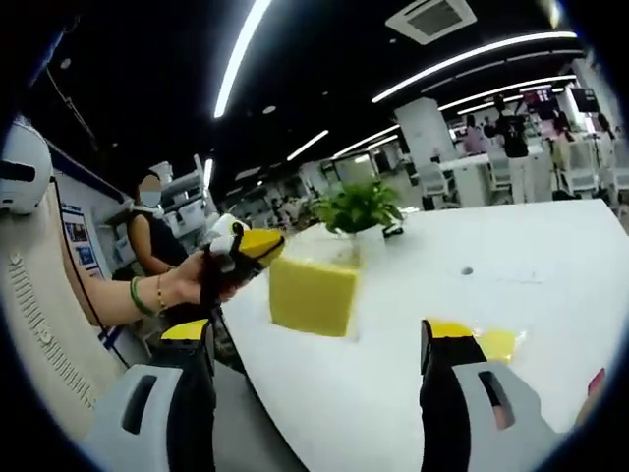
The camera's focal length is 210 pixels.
Depth estimate for pixel (429, 111), please. [m]
4.30

Depth estimate for pixel (244, 110), please. [m]
2.98

Would pixel (195, 273) be more than 0.6 m from the camera in this shot? Answer yes or no.
no

hey which is further back, pixel (200, 211) or pixel (241, 374)
pixel (200, 211)

please estimate depth for pixel (410, 98)
[m]
4.38

